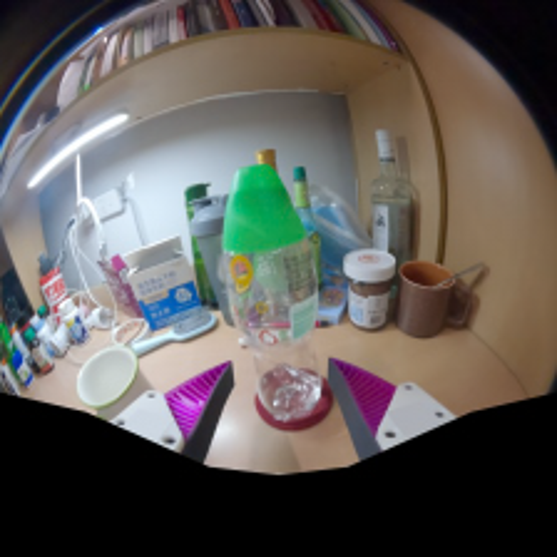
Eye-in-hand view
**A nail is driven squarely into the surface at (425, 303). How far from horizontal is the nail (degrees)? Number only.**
4

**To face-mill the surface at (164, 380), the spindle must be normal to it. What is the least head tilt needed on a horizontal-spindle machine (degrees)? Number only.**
90

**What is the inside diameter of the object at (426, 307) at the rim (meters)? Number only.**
0.095

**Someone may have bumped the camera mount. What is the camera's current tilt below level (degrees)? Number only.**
25

